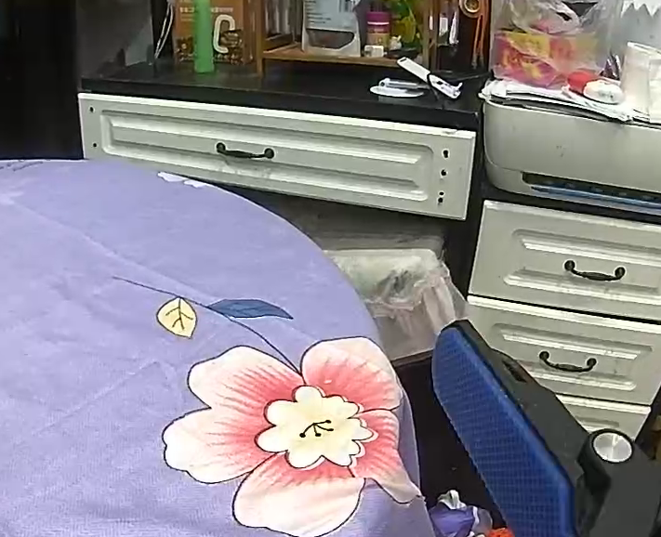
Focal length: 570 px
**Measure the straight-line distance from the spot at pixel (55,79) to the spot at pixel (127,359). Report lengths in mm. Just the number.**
1432

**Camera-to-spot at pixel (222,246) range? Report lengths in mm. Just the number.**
500

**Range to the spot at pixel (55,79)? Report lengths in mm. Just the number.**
1462

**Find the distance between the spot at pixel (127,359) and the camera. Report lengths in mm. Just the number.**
352

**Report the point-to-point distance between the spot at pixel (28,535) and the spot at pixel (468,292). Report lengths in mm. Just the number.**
861

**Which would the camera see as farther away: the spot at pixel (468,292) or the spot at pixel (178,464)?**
spot at pixel (468,292)

